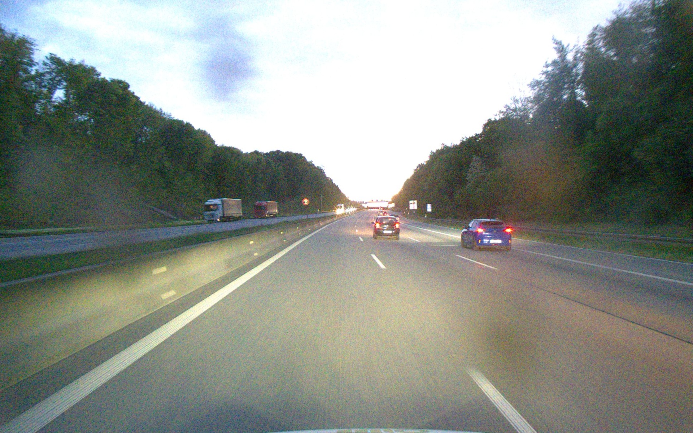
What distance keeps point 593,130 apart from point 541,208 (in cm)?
1444

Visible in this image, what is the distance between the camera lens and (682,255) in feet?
73.2

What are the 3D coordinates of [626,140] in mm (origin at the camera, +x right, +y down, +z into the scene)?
(25975, -6561, 55100)

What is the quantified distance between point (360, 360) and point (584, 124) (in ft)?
219

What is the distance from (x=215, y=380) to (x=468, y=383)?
2386 mm

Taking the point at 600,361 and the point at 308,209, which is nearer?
the point at 600,361

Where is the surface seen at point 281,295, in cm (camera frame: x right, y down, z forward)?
(-136, 151, 1118)

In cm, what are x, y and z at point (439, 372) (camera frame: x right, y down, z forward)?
(87, 151, 582)

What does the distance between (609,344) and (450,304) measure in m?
3.37

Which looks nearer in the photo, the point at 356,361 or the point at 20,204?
the point at 356,361

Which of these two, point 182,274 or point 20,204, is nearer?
point 182,274

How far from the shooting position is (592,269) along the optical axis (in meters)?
17.4

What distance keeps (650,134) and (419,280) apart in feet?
150

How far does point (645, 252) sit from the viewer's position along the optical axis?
24.6 meters

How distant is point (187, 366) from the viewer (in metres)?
5.87

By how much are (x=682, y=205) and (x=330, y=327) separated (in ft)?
141

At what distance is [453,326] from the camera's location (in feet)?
27.3

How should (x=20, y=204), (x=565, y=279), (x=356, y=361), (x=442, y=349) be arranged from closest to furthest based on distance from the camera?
(x=356, y=361) < (x=442, y=349) < (x=565, y=279) < (x=20, y=204)

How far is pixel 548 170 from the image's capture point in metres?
66.2

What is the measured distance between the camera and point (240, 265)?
16936 mm

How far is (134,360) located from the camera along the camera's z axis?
612cm

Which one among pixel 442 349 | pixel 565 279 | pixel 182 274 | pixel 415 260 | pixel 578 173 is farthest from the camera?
pixel 578 173

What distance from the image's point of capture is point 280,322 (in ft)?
27.5
